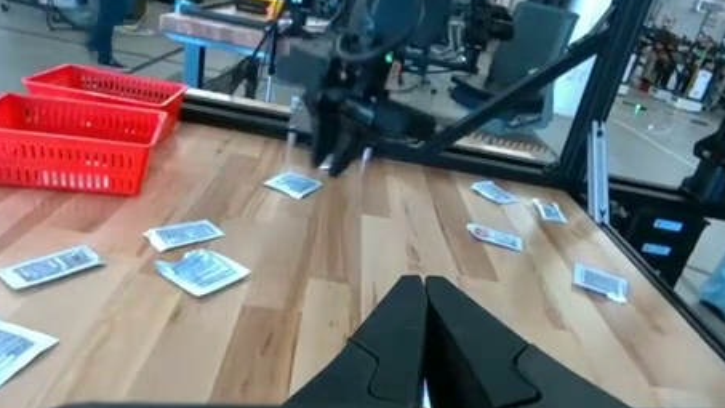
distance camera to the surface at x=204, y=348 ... 13 in.
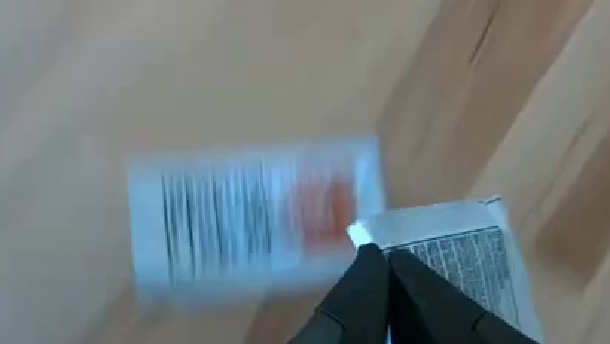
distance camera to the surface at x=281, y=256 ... 5 in.
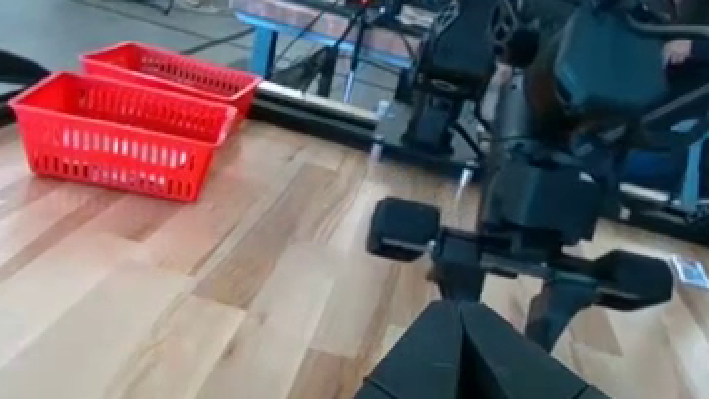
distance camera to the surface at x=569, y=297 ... 15 in.
